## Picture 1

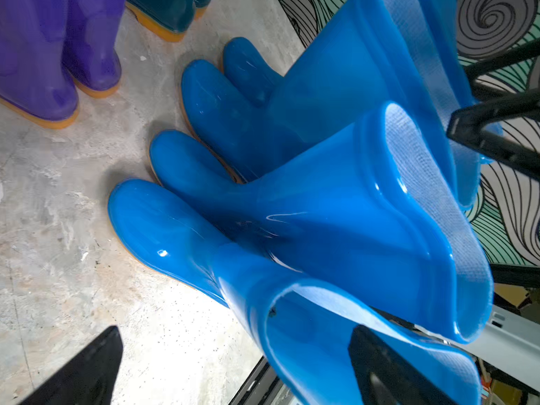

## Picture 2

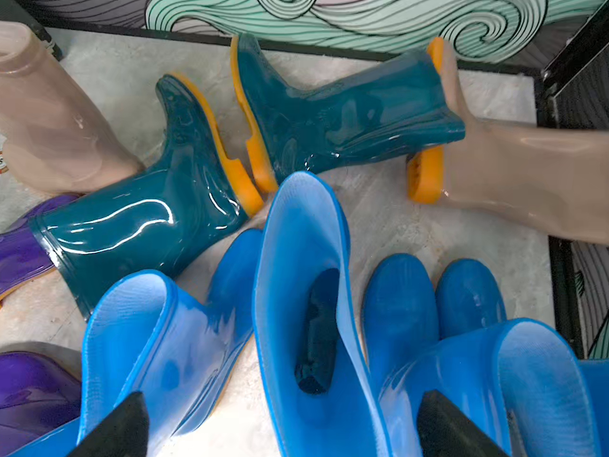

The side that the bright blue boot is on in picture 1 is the right.
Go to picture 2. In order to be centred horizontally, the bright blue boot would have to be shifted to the right.
